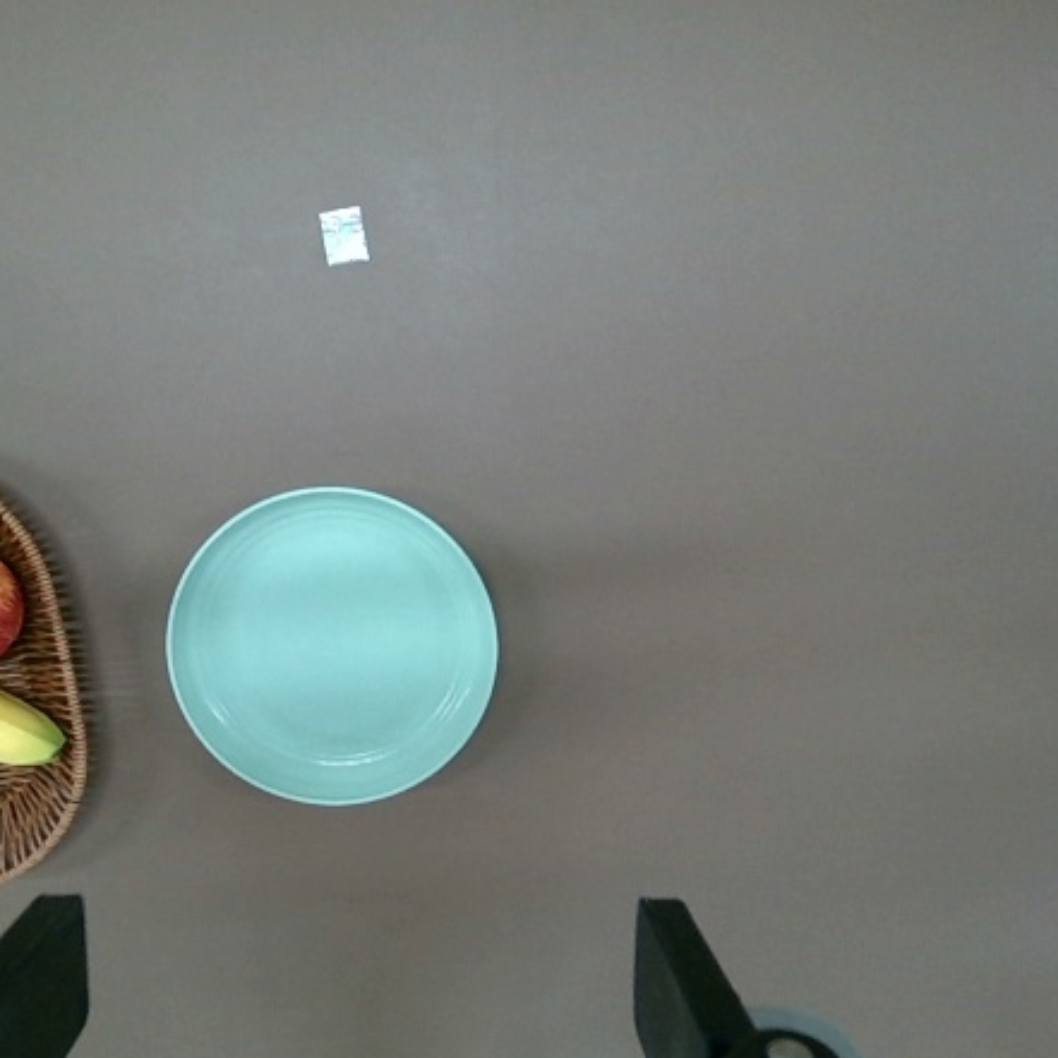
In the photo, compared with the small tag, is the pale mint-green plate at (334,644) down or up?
Down.
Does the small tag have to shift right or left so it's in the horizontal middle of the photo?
Right.
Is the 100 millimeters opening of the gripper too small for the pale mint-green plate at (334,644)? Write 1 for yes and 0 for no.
1
